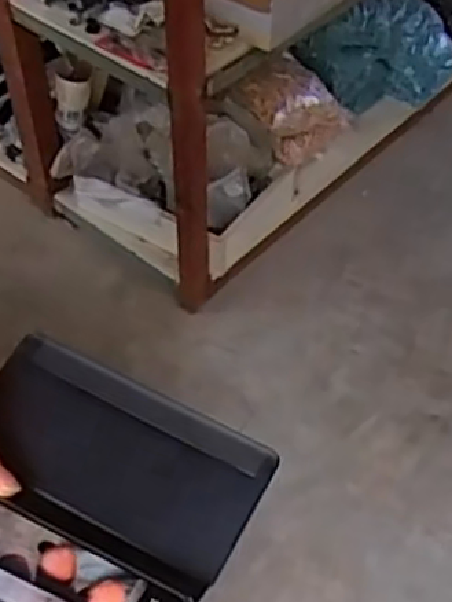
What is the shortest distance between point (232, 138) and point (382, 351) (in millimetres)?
573

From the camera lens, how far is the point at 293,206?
200.7 centimetres

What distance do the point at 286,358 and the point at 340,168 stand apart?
2.035 feet

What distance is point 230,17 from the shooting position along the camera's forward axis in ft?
4.875

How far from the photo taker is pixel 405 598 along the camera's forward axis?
1448 millimetres

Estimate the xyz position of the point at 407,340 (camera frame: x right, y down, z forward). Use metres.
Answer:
(0.414, 0.090, 1.837)

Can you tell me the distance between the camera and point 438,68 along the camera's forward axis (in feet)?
7.640

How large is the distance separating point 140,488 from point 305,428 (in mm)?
1270

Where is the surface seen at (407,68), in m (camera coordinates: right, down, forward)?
(0.508, -0.649, 2.266)

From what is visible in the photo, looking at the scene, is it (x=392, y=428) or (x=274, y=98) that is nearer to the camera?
(x=392, y=428)

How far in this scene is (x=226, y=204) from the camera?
180.1 centimetres

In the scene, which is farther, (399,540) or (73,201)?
(73,201)

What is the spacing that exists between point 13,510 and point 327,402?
133.5 centimetres

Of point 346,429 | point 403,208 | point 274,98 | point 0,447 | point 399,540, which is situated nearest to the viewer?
point 0,447

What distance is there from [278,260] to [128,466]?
1507 millimetres

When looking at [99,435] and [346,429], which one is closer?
[99,435]

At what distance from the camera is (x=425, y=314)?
6.224 ft

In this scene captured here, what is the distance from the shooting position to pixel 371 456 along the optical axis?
1.627 m

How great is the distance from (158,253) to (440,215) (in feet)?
2.478

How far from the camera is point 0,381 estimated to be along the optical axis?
1.436ft

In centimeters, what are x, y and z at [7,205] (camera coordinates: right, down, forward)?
(-55.8, -24.3, 212.7)

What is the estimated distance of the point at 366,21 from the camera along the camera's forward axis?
2.110 m

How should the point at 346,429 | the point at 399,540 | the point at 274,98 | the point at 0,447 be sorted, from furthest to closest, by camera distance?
the point at 274,98 > the point at 346,429 > the point at 399,540 > the point at 0,447
